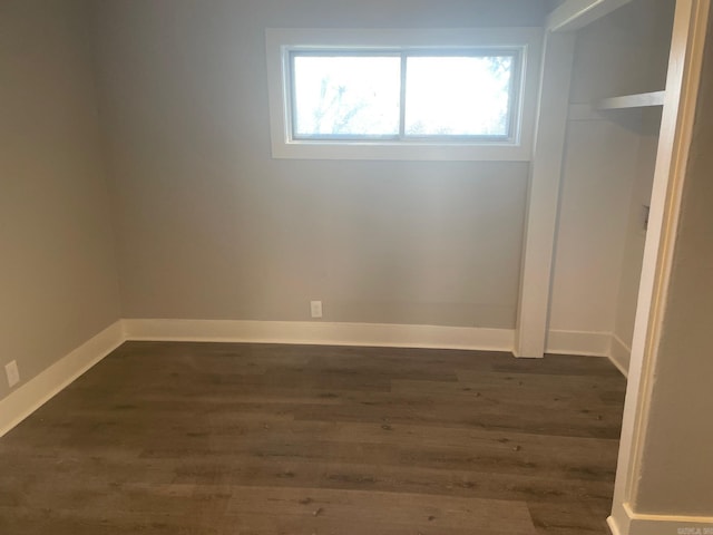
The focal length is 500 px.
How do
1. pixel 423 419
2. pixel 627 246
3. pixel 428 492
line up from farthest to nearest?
1. pixel 627 246
2. pixel 423 419
3. pixel 428 492

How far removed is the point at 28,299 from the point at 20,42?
132 centimetres

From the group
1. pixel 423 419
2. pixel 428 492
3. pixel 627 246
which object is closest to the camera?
pixel 428 492

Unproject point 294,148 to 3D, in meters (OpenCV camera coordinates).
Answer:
(-0.40, -0.76, 3.19)

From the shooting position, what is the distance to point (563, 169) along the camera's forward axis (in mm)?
3064

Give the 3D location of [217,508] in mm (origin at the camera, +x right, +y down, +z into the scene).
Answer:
(-554, 963, 1983)

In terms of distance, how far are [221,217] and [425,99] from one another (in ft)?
5.06

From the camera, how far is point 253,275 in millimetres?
3432

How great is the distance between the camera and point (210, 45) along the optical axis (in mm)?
3057

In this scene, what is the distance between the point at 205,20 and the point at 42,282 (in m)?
1.80

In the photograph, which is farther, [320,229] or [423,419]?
[320,229]

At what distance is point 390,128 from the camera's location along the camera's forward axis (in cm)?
322

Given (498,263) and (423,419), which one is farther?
(498,263)

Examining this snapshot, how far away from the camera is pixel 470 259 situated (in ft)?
10.8

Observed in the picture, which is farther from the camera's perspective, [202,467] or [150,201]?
[150,201]

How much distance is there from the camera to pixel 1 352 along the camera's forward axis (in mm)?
2482

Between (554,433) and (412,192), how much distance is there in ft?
5.34

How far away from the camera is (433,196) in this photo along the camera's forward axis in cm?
321

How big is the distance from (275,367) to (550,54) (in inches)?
98.5

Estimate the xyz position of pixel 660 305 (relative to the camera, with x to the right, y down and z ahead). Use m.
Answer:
(0.99, 0.13, 1.62)

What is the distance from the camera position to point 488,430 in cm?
250

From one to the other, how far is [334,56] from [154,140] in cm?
129

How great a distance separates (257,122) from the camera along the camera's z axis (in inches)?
125
